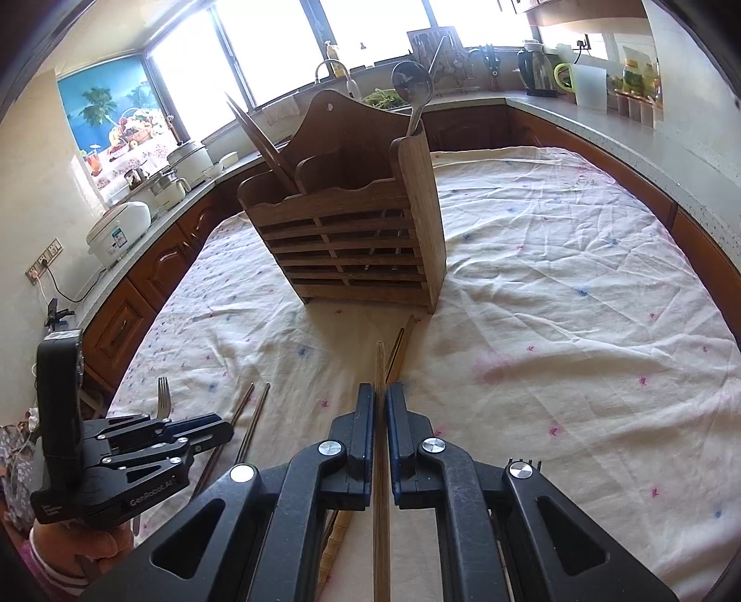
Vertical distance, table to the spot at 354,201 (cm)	10.4
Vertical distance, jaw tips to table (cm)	5.9
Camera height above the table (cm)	17.5
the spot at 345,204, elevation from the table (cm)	10.3
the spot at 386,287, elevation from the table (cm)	2.3
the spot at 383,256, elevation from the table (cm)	5.5
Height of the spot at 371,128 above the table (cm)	13.9
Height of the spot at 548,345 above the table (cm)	0.0
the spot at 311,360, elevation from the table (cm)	0.0
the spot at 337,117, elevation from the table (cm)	15.6
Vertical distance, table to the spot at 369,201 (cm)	10.3
